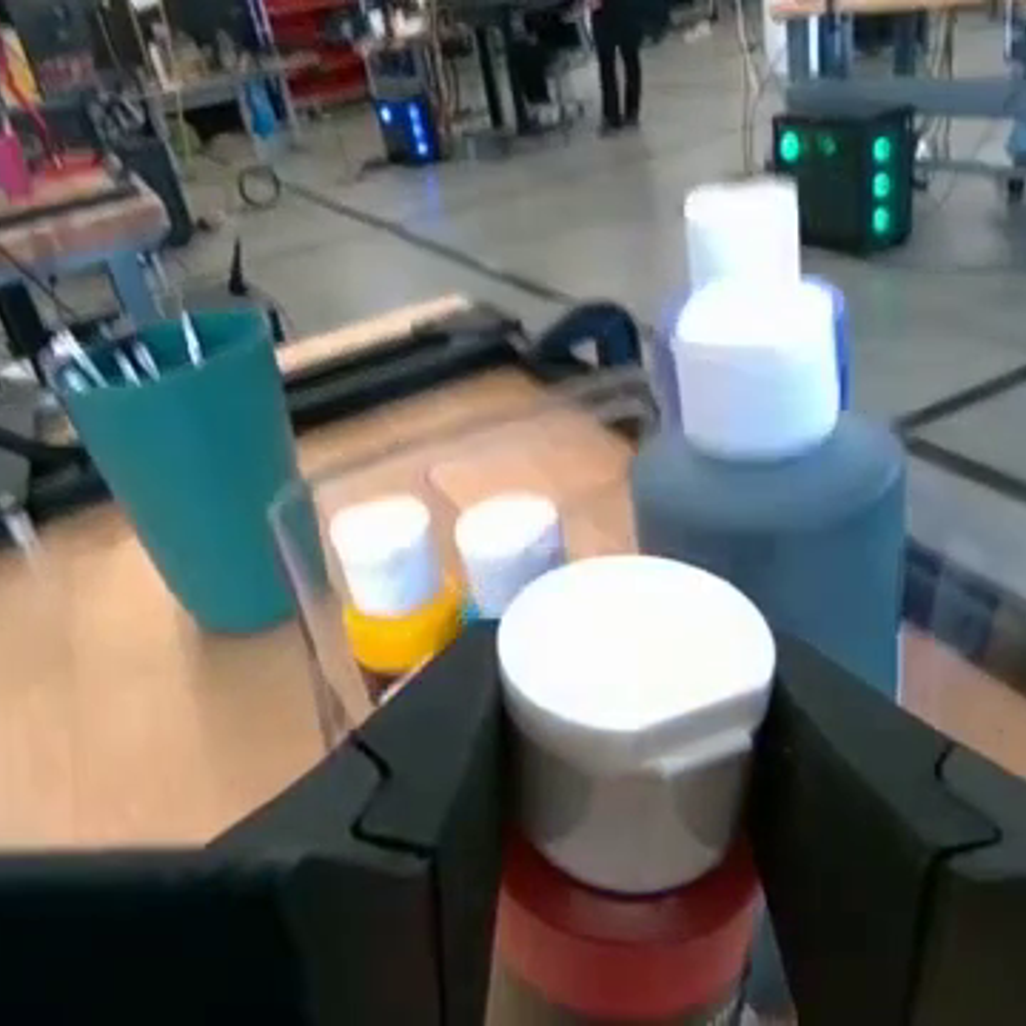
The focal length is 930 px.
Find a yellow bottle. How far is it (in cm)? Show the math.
Location: (406, 599)
Edges: (345, 613), (442, 572)
Size in pixels = sqrt((442 - 345)**2 + (613 - 572)**2) = 105 px
Real size ~ 2.9 cm
Depth = focal length * real size / size in pixels = 930 * 2.9 / 105 = 25.7 cm
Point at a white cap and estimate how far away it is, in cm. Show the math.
Location: (634, 639)
Edges: (636, 557), (636, 893)
Size in pixels = 893 - 557 = 336 px
Real size ~ 3.4 cm
Depth = focal length * real size / size in pixels = 930 * 3.4 / 336 = 9.4 cm
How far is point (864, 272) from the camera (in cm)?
316.7
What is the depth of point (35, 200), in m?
1.81
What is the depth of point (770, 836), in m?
0.09
